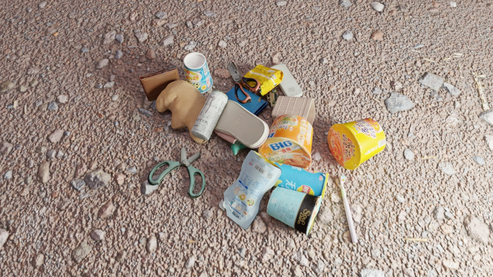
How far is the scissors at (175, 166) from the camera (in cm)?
101.3
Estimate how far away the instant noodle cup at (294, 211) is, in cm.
92.3
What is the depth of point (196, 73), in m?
1.085
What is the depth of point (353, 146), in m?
0.960
